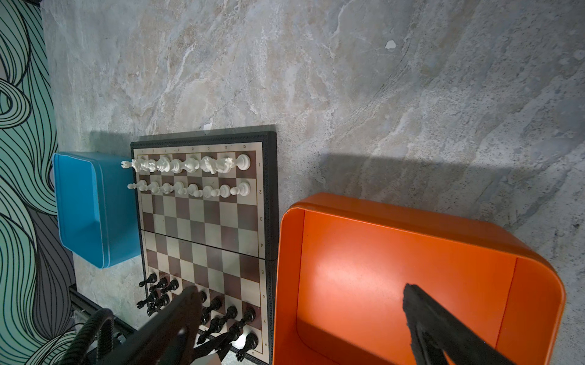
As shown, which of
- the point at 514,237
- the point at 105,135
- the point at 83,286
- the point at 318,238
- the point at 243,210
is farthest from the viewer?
the point at 83,286

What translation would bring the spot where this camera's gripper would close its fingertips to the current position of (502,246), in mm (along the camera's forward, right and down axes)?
(30, 123, -13)

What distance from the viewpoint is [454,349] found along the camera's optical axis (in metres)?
0.06

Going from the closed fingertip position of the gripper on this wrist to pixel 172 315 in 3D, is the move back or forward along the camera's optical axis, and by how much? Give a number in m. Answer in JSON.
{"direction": "back", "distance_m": 0.018}

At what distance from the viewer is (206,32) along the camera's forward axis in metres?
0.28

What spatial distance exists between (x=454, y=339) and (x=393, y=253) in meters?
0.14

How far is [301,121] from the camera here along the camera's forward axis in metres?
0.23

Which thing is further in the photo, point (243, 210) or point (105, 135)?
point (105, 135)

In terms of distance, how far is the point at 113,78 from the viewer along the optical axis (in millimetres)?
390

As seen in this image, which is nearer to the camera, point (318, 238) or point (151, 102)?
point (318, 238)

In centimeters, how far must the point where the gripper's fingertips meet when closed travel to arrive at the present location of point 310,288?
16.5

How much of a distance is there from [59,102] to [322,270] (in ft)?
2.38

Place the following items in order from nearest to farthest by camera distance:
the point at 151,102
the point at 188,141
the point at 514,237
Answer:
the point at 514,237, the point at 188,141, the point at 151,102

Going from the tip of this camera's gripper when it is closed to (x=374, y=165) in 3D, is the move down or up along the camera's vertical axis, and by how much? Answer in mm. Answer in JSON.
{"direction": "up", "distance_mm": 63}

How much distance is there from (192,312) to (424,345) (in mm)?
94

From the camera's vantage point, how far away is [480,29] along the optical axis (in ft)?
0.52

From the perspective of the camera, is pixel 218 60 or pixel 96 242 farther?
pixel 96 242

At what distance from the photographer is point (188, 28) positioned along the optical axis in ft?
0.96

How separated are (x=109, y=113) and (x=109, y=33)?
13.5 centimetres

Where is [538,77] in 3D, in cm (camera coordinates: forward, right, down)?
(14.8, 17.1, -6.9)

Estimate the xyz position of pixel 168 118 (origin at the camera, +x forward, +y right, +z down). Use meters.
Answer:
(0.332, -0.214, -0.093)

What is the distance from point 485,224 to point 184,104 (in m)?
0.38

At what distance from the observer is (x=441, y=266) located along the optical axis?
0.18 m

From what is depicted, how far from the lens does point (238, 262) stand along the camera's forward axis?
0.27 m

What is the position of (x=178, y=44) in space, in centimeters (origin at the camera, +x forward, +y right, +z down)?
(30.4, -18.1, -18.8)

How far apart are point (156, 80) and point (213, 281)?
31.2 centimetres

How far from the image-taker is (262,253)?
0.25 meters
